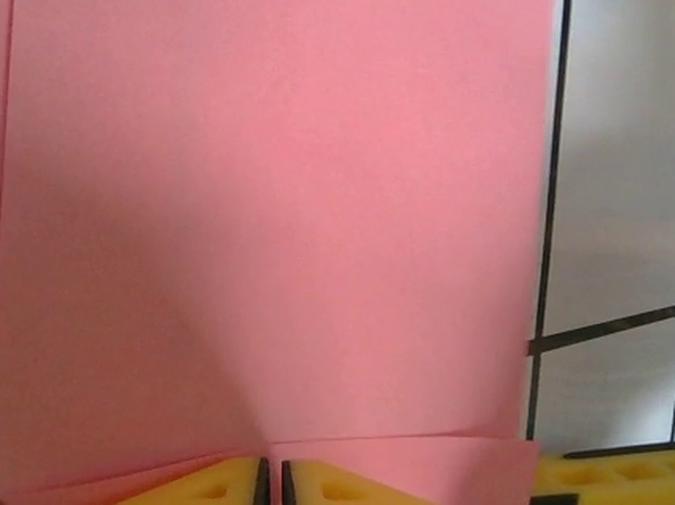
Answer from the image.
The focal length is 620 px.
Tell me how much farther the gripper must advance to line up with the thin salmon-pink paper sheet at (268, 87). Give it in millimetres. 23
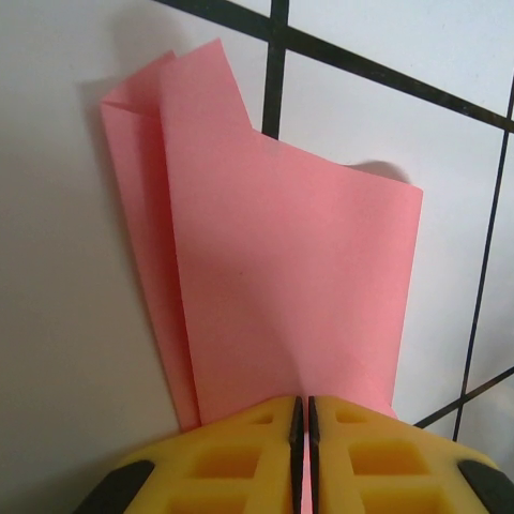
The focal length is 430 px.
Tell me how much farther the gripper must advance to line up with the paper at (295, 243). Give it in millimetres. 8
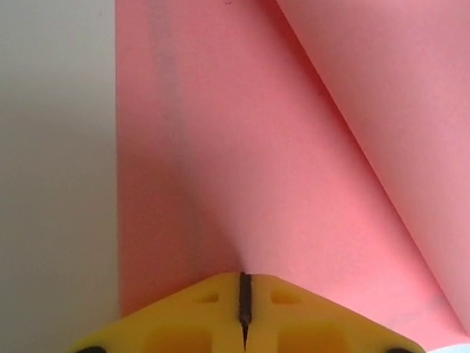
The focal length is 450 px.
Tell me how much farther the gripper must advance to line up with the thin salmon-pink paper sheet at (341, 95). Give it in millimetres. 13
